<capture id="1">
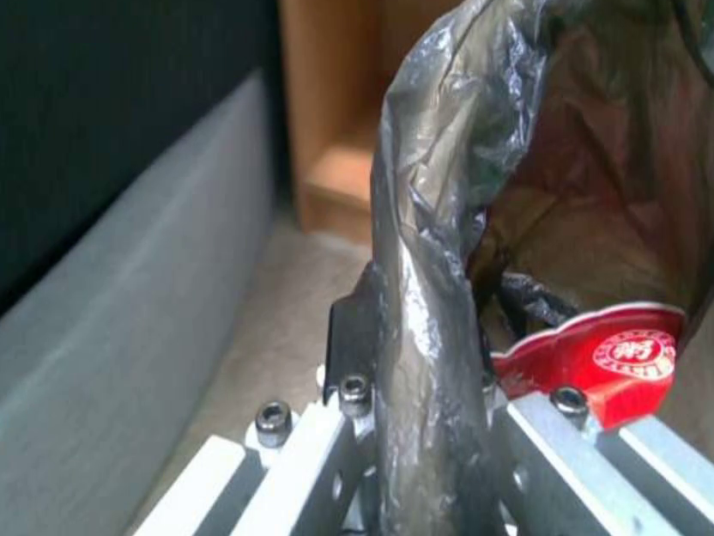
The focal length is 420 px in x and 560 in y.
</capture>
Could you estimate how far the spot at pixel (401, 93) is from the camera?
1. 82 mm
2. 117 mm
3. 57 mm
2
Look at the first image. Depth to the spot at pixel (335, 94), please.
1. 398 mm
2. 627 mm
2
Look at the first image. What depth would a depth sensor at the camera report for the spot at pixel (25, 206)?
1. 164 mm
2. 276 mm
2
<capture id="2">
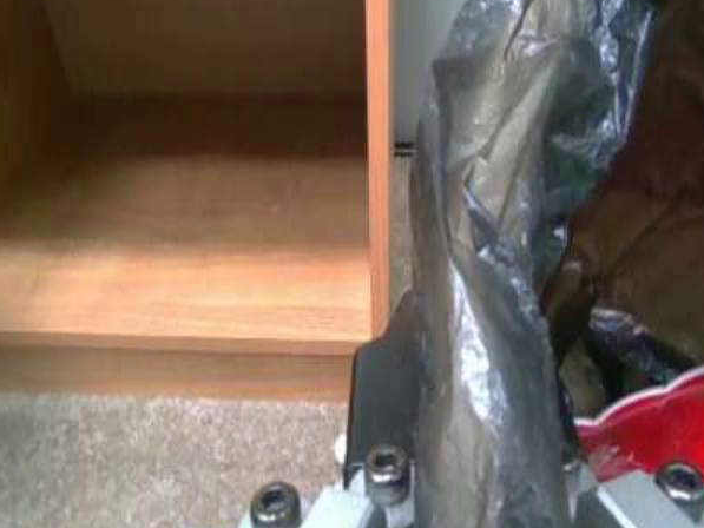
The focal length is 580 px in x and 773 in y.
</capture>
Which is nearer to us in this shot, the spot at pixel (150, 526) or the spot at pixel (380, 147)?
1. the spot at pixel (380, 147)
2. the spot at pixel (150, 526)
1
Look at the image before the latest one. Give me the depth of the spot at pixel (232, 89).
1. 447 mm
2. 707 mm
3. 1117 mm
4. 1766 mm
1
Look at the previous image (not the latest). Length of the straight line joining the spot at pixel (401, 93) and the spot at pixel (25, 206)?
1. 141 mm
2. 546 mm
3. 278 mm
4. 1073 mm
3
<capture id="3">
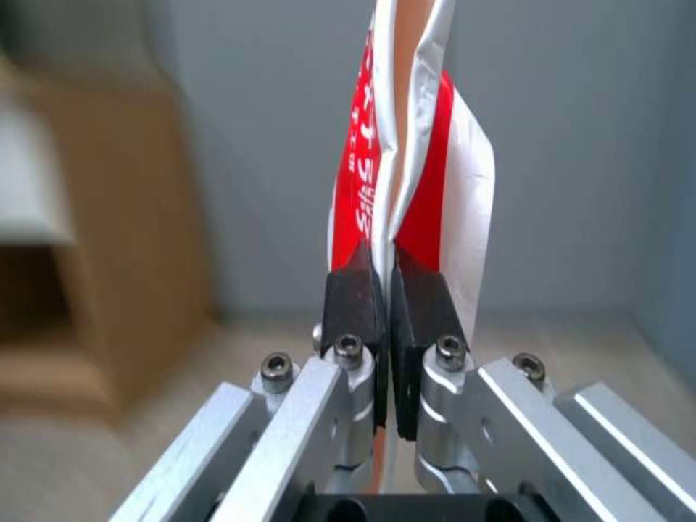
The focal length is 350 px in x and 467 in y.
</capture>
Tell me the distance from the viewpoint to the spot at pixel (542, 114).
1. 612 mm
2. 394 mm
1
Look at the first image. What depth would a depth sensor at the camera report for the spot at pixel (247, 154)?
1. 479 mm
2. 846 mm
1
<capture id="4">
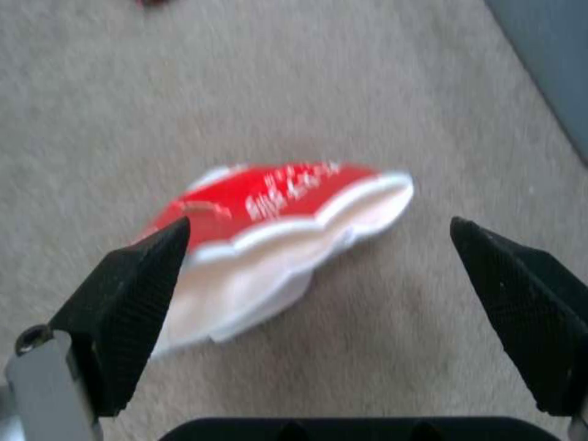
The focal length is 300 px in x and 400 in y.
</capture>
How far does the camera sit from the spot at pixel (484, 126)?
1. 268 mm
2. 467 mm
1
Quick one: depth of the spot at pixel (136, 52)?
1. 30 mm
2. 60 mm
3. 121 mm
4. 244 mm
4
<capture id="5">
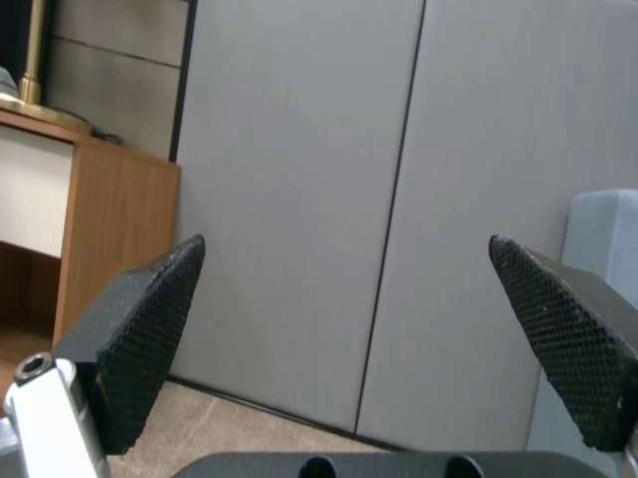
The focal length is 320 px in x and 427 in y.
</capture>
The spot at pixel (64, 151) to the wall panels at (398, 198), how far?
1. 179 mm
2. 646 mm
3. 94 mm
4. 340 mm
2
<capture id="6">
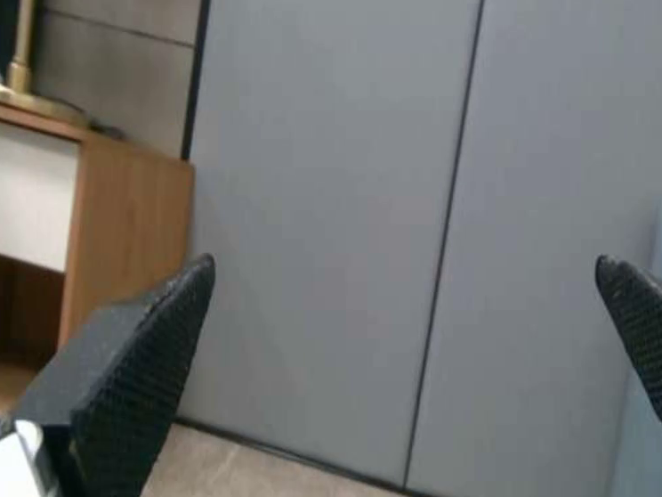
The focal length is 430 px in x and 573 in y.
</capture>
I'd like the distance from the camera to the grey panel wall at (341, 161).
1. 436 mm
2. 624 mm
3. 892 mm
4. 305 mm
3
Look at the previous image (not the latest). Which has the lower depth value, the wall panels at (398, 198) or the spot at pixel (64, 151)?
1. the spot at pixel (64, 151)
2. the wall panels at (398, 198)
1
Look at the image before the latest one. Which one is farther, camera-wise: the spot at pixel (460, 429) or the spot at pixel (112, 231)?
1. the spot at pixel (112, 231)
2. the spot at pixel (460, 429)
2
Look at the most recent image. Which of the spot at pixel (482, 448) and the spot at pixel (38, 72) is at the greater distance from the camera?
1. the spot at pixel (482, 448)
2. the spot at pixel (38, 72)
2
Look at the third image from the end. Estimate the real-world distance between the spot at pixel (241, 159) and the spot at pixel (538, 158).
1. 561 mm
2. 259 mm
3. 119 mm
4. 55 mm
2
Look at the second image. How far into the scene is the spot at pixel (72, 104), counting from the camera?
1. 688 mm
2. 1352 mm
1
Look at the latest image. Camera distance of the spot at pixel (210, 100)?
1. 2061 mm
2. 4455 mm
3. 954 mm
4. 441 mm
3
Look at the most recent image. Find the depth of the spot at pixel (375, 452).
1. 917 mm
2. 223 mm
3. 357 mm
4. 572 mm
1
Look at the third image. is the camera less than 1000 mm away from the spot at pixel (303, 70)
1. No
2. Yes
2
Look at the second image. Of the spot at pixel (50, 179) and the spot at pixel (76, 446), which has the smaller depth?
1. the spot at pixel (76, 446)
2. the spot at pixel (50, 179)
1
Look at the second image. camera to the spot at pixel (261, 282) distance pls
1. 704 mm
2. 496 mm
2
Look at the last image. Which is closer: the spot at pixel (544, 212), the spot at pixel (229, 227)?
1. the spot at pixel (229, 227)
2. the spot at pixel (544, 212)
2
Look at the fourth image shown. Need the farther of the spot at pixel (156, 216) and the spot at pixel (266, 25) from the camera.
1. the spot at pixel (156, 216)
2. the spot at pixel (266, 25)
2
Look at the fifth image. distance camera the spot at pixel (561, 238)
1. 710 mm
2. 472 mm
1
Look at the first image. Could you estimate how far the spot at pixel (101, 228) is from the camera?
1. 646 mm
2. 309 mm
2
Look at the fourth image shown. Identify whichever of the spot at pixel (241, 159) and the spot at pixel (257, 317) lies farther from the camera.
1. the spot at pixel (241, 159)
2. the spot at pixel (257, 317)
1
